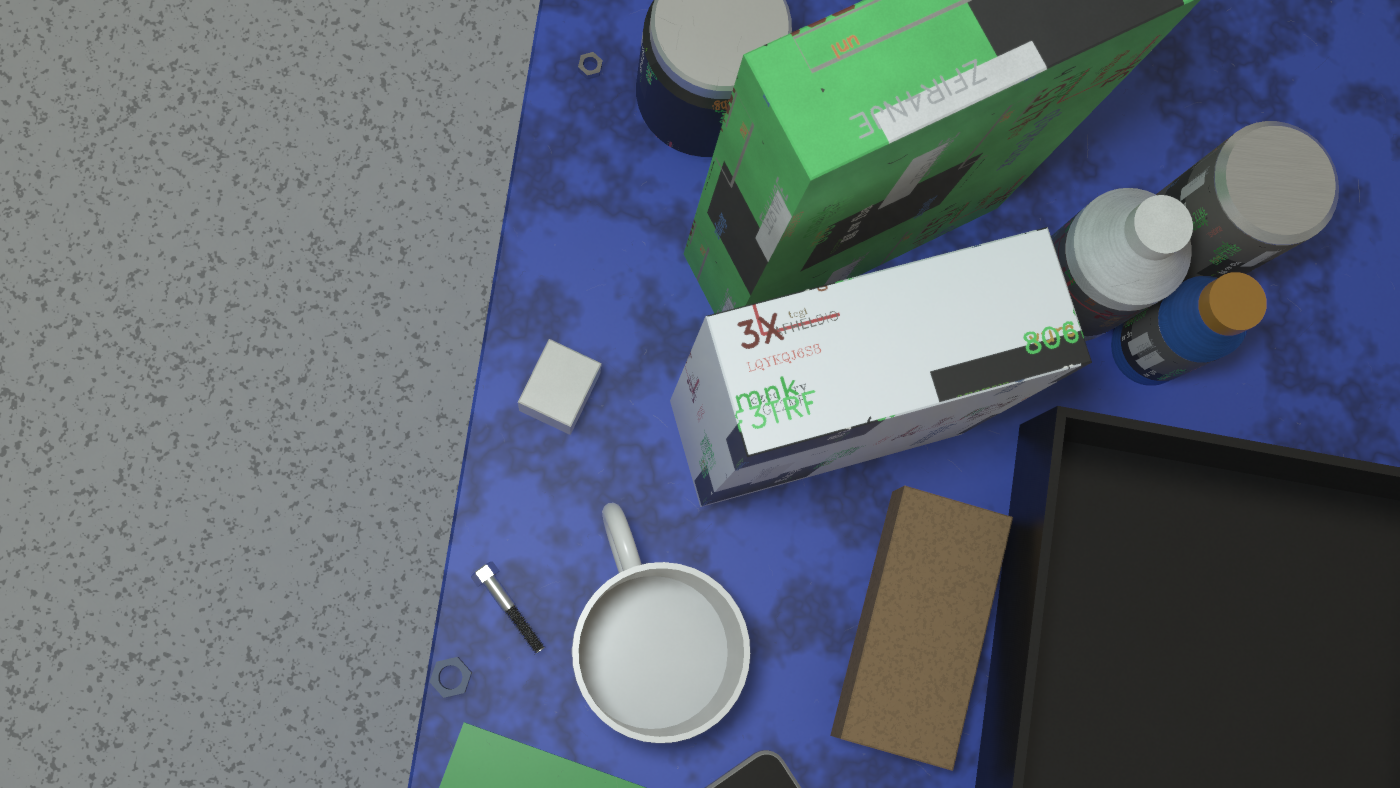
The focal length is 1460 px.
[request] Tell me the distance between the camera and the jar near column 699, row 64.
[reply] 0.748 m
[request] Camera distance of the spot at column 898, row 574?
[reply] 0.780 m
[request] Checking: how far is the nut near column 591, row 58 from my camera right now?
[reply] 0.844 m
[request] Compute the depth difference, the can near column 1255, row 197 minus the spot at column 984, row 315.
[reply] 0.118 m
